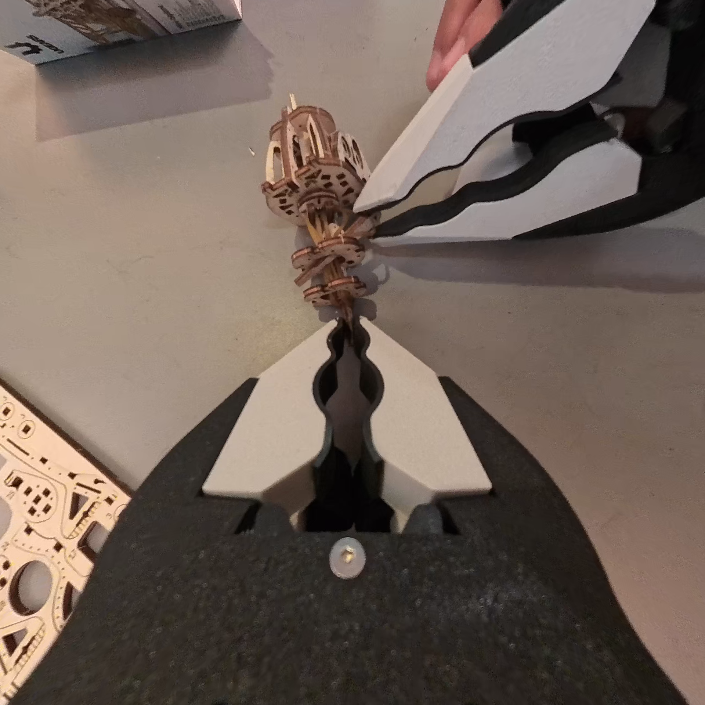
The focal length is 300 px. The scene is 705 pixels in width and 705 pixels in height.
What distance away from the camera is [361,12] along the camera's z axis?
21.0 cm

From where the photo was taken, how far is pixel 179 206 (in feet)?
0.60

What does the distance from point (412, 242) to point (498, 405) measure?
0.09m

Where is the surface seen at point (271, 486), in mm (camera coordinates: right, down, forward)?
(-18, 29, 64)

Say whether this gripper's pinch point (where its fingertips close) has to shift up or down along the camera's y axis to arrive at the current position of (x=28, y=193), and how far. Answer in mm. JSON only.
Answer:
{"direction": "up", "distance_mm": 91}

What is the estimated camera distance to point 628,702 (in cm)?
3.7

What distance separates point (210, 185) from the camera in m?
0.18

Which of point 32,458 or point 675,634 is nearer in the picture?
point 675,634

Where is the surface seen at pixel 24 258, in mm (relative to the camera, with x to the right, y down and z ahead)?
(-203, -58, 183)

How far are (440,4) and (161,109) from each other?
0.21 meters

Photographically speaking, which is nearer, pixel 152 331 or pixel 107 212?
pixel 152 331

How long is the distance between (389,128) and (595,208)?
129mm

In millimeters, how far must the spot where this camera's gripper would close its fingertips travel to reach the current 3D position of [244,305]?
61

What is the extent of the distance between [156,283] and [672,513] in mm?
270

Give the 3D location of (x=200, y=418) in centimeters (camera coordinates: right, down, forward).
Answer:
(-7.7, 3.3, 14.9)

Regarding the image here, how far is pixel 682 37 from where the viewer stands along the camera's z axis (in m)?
0.08

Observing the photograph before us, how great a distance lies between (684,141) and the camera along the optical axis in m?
0.10

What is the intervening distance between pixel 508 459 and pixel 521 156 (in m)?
0.14

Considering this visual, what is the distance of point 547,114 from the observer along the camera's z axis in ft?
0.31

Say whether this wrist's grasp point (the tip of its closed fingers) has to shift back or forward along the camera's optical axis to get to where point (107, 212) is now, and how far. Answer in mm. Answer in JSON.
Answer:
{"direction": "forward", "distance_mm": 33}

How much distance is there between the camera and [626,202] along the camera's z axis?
0.11m

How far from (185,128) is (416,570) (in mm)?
268

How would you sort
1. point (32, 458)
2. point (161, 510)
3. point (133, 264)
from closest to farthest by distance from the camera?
point (161, 510) → point (32, 458) → point (133, 264)

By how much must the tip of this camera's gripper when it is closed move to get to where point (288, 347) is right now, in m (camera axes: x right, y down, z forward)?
(-0.033, 0.012, 0.002)

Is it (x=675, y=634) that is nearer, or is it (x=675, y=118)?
(x=675, y=118)

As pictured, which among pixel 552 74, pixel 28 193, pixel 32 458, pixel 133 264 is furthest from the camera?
pixel 28 193

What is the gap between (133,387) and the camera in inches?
6.14
